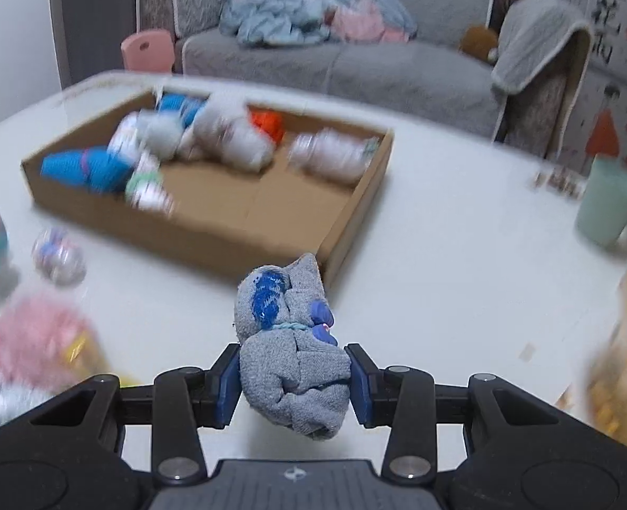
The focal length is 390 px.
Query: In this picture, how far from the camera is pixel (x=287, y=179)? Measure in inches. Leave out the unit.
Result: 14.9
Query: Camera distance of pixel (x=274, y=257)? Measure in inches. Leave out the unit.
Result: 9.5
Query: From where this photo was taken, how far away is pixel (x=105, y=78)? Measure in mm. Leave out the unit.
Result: 668
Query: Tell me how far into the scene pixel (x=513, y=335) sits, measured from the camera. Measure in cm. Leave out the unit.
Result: 25.8
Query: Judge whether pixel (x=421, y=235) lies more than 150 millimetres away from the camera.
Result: yes
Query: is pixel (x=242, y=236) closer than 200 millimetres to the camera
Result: no
